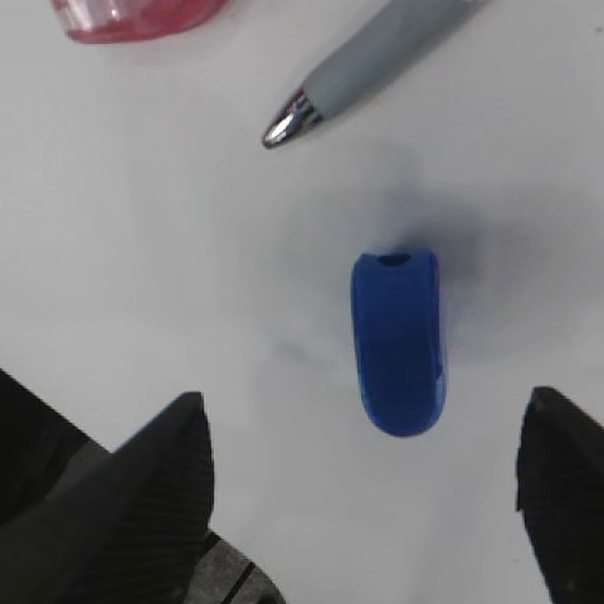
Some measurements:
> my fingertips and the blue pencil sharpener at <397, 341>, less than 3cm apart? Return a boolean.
true
